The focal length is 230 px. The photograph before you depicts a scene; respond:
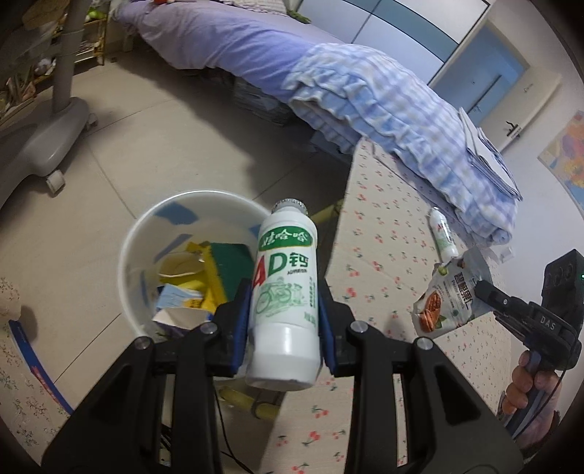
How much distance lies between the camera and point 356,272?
245mm

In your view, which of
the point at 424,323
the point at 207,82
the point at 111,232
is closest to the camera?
the point at 424,323

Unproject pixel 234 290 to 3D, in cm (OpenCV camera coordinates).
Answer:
(-5.2, 6.5, 22.9)

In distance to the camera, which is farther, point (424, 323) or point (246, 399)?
point (246, 399)

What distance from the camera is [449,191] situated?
0.383 meters

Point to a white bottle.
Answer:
(285, 291)

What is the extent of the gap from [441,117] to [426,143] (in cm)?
10.3

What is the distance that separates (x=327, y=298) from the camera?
96 mm

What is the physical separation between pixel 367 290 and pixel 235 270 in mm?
152

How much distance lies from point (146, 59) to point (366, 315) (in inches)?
60.86

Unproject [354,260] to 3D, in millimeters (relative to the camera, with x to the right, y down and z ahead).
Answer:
(84, 36, 253)

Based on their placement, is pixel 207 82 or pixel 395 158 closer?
pixel 395 158

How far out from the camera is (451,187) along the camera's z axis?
382 mm

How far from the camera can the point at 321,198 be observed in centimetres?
75.9

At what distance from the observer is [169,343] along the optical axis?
69 millimetres

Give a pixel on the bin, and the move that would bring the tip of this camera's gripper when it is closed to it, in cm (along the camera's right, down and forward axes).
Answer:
(145, 233), offset (-13.0, -3.1, 5.5)

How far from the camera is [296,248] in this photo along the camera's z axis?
0.109 meters

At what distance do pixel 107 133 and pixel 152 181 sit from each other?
30.6cm

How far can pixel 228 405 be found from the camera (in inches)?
13.78
